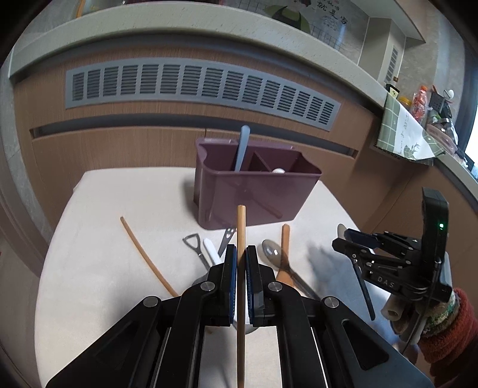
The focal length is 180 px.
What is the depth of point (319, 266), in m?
0.26
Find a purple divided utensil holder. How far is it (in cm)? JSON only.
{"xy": [272, 197], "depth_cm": 26.1}
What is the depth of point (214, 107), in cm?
30.4
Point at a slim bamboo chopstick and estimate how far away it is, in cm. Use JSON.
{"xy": [241, 352], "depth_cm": 9.5}
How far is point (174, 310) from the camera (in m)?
0.06
